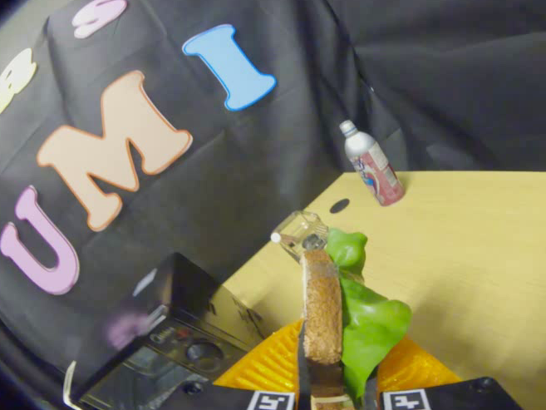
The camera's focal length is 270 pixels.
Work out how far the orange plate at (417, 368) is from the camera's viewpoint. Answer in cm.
7.2 cm
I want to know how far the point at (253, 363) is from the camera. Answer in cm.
8.9 cm
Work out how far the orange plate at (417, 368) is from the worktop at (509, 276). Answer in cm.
23.7 cm
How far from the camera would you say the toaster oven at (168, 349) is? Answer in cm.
20.1 cm
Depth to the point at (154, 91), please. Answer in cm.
63.1 cm
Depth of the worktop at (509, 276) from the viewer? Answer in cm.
20.0 cm
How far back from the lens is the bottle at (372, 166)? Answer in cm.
46.4 cm
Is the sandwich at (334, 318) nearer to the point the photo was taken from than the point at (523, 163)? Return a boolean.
true
